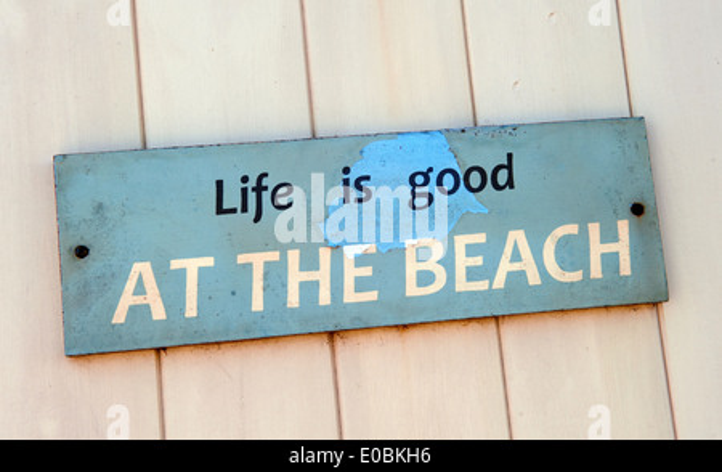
### What is the distance between the camera and the rectangular metal sign @ (x=353, y=235)? Answer in cm. Tell me briefly.
Measured from the camera, the rectangular metal sign @ (x=353, y=235) is 65.0 cm away.

### Please report the distance between the lens and the wooden plank @ (x=251, y=390). Answer in cm. Tell me briefly.
The wooden plank @ (x=251, y=390) lies at roughly 65.0 cm from the camera.

### Please tell me the depth of the spot at pixel (x=477, y=28) as seen from the camera. Answer in cm. Tell me briefly.
From the lens, the spot at pixel (x=477, y=28) is about 68.5 cm away.

### If I'm looking through this camera, how far away is the spot at pixel (x=474, y=244)? Answer in cm. Tell me briefly.
Seen from the camera, the spot at pixel (x=474, y=244) lies at a depth of 65.3 cm.

### how far away is the spot at pixel (x=677, y=40) from the camera in this shot
Answer in cm. Tell me briefly.
The spot at pixel (x=677, y=40) lies at roughly 69.4 cm from the camera.

